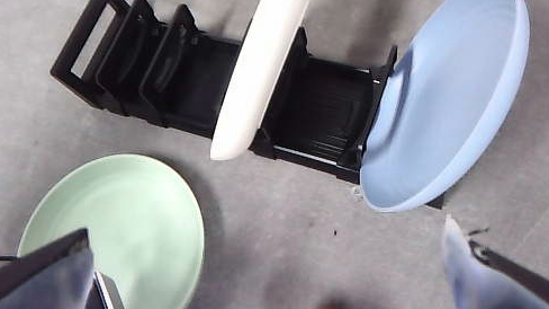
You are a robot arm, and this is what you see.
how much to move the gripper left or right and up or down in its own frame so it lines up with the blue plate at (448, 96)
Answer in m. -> right by 0.146, then down by 0.042
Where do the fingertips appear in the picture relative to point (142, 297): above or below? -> above
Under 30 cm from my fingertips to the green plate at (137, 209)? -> no
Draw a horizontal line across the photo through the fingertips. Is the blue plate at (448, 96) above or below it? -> above
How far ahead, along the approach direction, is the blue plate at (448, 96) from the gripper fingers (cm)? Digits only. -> 29.1
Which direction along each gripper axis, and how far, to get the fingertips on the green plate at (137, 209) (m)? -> left by 0.139, then down by 0.178, then forward by 0.348
